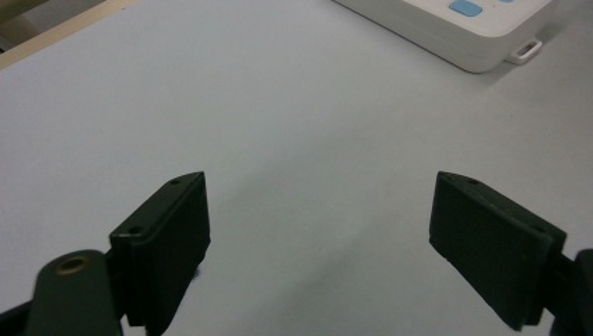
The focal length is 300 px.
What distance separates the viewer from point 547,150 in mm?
157

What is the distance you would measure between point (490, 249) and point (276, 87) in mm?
180

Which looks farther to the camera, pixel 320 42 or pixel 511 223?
pixel 320 42

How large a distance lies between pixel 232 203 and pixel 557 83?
0.205 m

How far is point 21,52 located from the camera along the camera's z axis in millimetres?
377

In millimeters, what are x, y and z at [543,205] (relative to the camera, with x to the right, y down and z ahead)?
(119, 18, 143)

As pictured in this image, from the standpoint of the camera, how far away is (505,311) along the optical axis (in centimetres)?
7.2

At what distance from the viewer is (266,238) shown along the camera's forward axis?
0.162m

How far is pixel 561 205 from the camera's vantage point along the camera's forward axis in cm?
14.2

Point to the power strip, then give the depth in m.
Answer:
(483, 27), 0.175 m

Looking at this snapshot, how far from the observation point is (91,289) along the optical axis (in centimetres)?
5.5

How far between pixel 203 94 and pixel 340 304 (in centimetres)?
17.9

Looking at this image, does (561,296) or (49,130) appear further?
(49,130)

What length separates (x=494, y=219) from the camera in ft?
0.235

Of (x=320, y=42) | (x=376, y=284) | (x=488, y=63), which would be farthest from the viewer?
(x=320, y=42)

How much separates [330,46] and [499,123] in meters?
0.130

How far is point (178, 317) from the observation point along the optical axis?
0.149 m

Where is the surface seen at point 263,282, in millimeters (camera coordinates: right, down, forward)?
(-16, 57, 150)
